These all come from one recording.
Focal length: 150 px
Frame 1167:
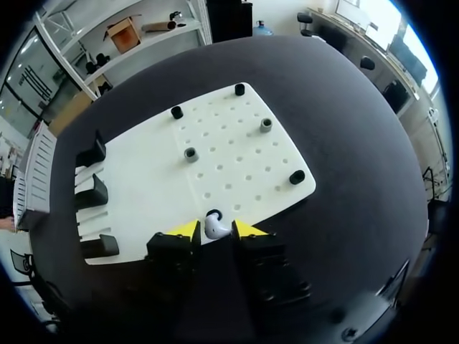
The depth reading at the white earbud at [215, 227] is 0.092 m.
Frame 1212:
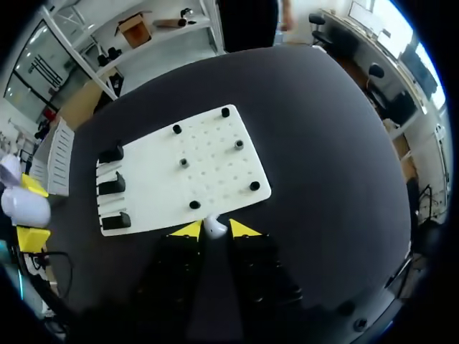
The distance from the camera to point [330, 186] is 0.184 m.
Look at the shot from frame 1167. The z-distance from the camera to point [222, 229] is 0.093 m.
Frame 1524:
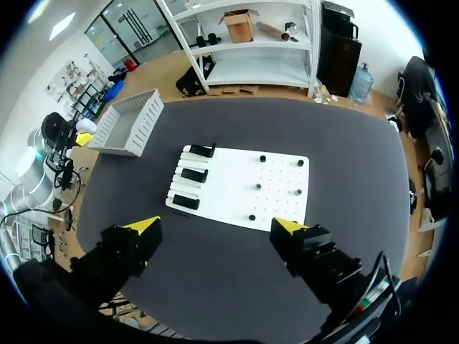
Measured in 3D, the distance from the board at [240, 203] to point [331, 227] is 0.193 m.
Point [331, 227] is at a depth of 0.219 m.
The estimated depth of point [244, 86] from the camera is 1.422 m.
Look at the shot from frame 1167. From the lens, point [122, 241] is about 0.123 m away.
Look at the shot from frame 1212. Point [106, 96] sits 1.215 m from the camera.
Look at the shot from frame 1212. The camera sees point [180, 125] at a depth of 0.237 m.
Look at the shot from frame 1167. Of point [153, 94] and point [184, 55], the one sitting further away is point [184, 55].
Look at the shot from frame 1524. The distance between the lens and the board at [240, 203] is 0.287 m.
